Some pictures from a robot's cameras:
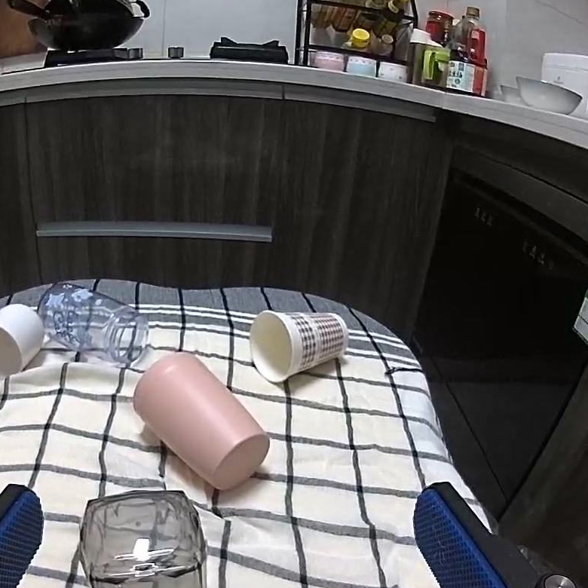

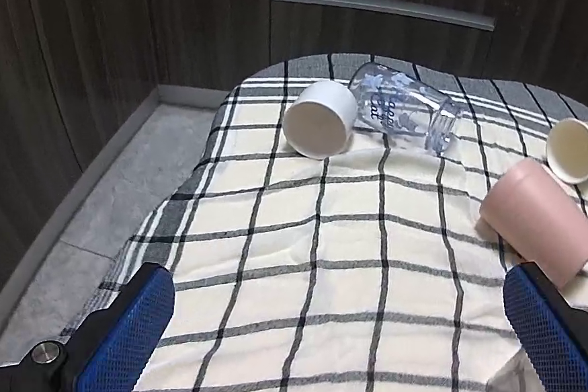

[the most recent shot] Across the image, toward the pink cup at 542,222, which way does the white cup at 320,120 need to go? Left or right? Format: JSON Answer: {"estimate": "right"}
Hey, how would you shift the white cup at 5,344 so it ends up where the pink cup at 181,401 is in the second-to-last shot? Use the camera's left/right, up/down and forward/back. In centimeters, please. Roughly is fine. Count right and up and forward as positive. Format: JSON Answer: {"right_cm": 19, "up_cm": -5, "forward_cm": -8}
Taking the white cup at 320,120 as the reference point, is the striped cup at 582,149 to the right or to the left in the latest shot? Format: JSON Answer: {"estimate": "right"}
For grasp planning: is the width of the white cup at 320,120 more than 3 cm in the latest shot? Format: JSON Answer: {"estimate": true}
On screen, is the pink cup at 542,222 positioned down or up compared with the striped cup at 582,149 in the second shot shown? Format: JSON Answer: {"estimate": "down"}
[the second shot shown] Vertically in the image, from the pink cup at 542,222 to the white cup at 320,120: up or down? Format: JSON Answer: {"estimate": "up"}
